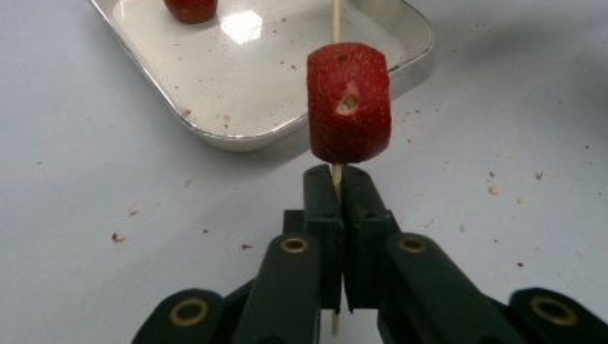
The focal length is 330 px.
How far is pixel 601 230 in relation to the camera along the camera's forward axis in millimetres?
149

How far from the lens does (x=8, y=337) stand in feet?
0.325

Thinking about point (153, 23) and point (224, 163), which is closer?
point (224, 163)

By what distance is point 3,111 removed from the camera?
0.465 feet

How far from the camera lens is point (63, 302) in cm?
10.6

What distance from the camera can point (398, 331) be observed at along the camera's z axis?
66 mm

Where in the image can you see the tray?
[206, 119]

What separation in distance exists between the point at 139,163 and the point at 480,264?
0.145 m

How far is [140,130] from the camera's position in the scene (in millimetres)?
146

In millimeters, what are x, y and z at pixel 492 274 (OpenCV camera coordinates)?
(75, 41, 131)

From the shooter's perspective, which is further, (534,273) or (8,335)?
(534,273)

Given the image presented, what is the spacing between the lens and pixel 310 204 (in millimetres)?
82

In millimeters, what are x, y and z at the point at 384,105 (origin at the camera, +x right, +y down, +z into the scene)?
(19, -15, 77)

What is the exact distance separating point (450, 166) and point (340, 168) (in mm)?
88

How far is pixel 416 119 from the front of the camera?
6.79 inches

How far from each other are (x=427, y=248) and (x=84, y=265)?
0.369ft

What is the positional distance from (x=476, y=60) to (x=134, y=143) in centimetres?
20.0

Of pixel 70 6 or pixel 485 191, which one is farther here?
pixel 70 6

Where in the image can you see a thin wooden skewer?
(337, 14)
